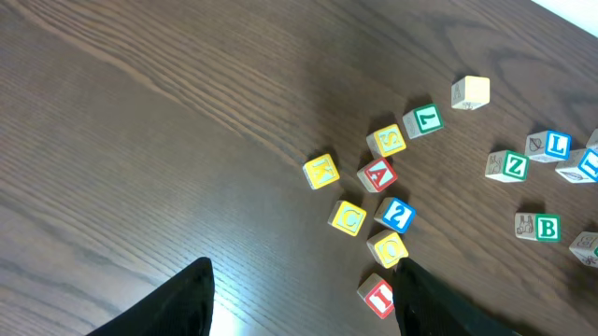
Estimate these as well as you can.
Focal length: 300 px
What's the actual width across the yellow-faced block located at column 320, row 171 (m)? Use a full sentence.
A gripper closing on the yellow-faced block located at column 320, row 171 needs an opening of about 0.032 m.

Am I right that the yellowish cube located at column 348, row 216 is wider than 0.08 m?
no

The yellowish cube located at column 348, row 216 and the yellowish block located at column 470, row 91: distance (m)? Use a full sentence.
The yellowish cube located at column 348, row 216 and the yellowish block located at column 470, row 91 are 0.205 m apart.

